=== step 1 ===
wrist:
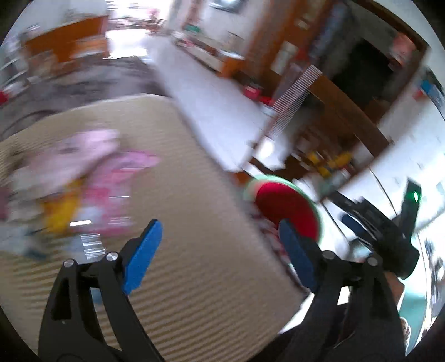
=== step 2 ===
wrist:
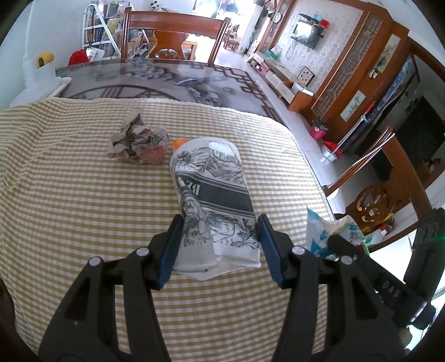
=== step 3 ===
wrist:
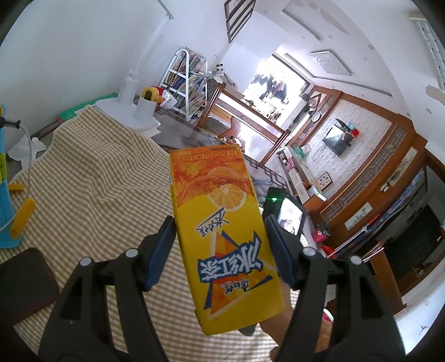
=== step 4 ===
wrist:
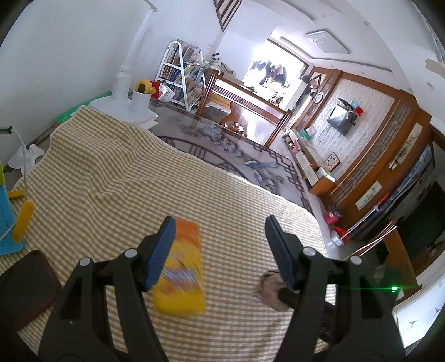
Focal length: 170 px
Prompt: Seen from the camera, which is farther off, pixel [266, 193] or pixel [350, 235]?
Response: pixel [350, 235]

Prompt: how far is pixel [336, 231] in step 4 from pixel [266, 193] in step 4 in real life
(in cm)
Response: 216.5 cm

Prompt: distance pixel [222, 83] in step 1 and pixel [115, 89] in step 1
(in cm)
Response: Looks like 219.9 cm.

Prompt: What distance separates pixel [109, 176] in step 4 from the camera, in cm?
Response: Around 28.2 cm.

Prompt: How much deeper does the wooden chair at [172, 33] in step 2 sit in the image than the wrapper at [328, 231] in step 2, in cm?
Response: About 32.2 cm further away.

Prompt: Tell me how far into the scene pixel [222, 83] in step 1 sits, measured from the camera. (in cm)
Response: 222.5 cm or so.

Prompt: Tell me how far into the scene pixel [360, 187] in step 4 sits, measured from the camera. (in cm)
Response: It's roughly 190.6 cm from the lens.

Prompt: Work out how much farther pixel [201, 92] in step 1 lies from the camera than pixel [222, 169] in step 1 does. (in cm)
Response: 159.6 cm, approximately.

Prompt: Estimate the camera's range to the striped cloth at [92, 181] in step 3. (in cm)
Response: Looks like 24.8 cm.

